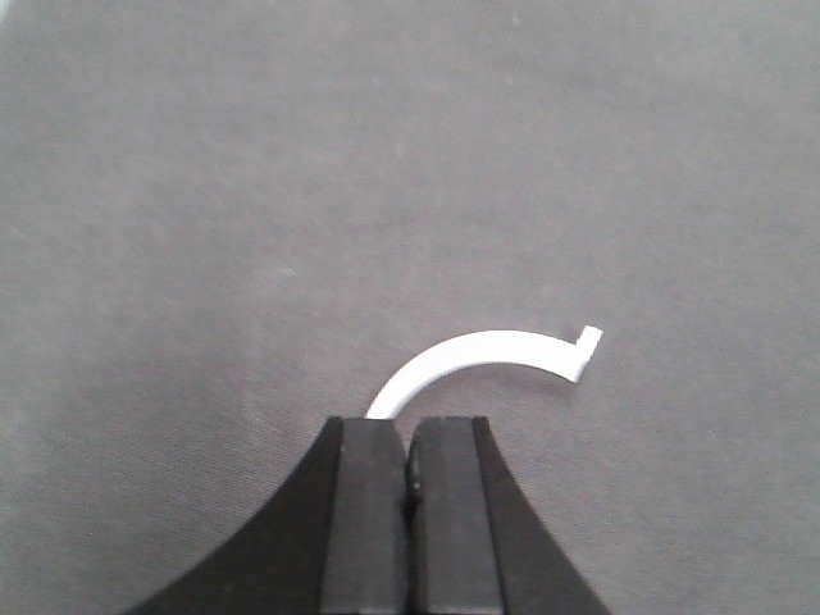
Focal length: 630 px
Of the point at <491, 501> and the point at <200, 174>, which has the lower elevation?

the point at <200, 174>

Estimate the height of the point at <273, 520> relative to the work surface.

257 mm

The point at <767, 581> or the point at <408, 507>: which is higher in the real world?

the point at <408, 507>

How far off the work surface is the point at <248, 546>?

260 mm

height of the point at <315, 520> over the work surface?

256 mm

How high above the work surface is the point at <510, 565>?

260 mm

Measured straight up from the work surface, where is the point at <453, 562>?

260 mm

